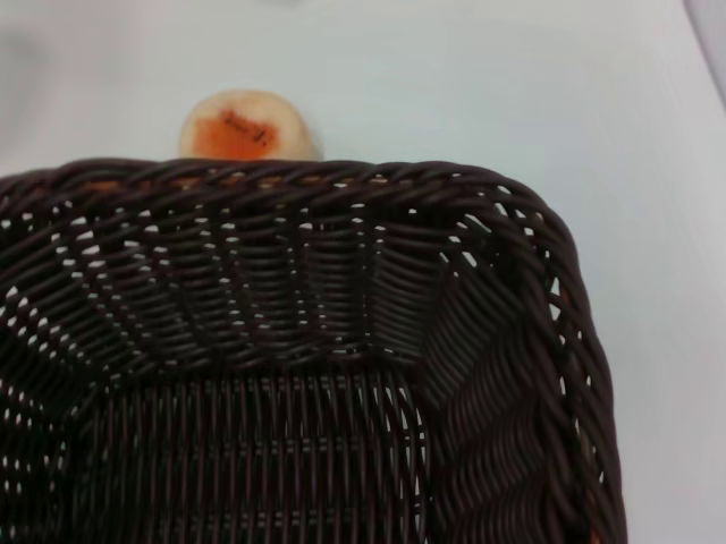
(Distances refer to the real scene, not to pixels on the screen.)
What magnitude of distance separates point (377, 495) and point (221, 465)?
0.071m

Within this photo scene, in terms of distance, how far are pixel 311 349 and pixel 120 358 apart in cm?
8.9

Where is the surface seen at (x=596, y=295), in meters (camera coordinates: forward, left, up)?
(0.350, -0.114, -0.011)

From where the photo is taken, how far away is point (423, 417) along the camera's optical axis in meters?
0.321

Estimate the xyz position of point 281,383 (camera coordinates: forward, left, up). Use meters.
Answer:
(0.330, 0.043, -0.053)

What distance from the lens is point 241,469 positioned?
1.022 feet

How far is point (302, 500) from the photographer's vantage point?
0.306 m

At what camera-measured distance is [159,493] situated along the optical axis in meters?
0.307

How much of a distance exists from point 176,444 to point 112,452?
0.028 m

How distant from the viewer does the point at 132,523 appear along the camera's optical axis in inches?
11.87

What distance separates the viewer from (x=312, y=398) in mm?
326

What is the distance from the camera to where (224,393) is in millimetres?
328

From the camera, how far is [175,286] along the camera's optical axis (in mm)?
285

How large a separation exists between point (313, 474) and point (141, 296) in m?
0.110

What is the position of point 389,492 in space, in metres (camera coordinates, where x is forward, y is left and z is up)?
(0.309, -0.008, -0.098)

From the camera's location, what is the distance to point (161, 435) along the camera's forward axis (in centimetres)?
31.7

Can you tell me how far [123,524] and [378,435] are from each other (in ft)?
0.386

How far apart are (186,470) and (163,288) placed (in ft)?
0.282
